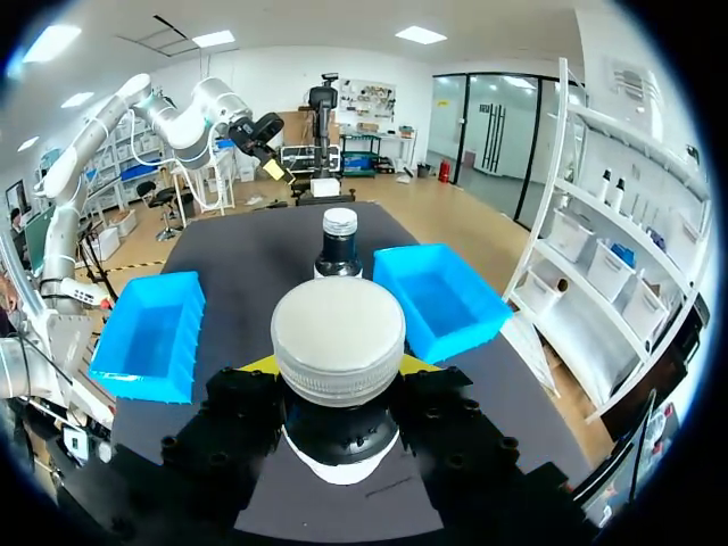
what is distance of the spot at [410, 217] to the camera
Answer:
~2.69 metres.
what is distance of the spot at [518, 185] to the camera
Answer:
~2.80 metres.
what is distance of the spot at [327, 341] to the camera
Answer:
~0.08 metres.
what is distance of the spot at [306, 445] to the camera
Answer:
~0.09 metres.
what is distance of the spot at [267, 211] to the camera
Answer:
~0.76 metres.
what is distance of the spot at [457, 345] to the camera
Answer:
~0.32 metres.
